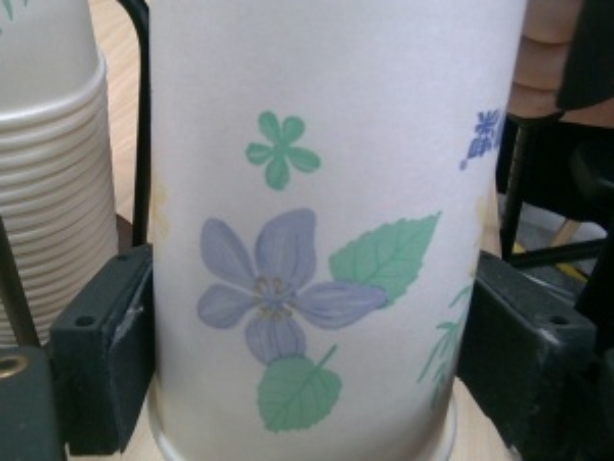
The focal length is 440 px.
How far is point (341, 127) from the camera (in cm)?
5.0
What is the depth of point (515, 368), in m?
0.064
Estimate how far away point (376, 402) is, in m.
0.062
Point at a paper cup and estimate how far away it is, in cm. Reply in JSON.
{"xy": [331, 98], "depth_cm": 4.9}
